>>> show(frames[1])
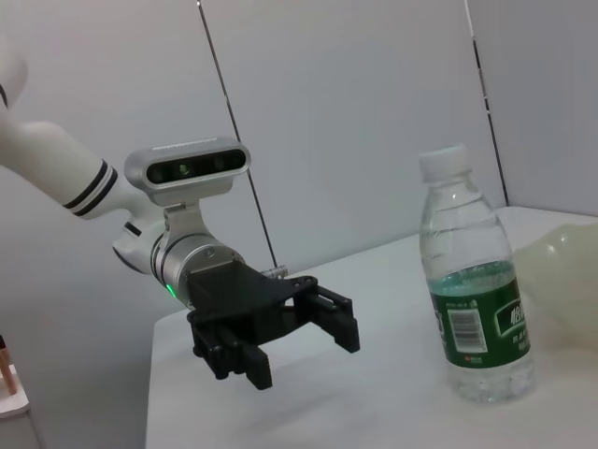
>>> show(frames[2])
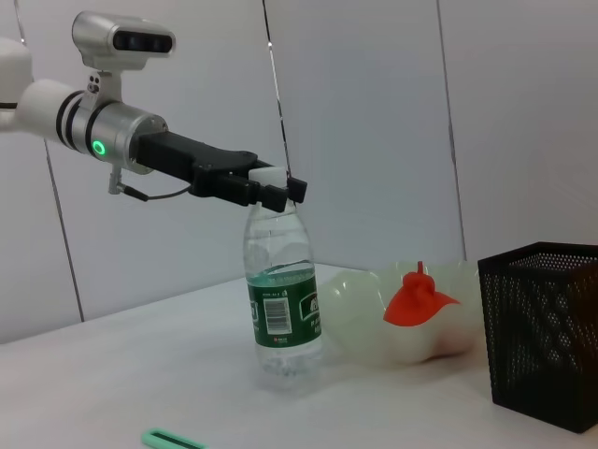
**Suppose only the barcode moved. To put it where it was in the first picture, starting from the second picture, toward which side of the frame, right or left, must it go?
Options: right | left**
right

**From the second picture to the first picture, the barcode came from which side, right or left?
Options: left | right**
left

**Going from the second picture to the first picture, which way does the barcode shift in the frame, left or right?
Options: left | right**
right

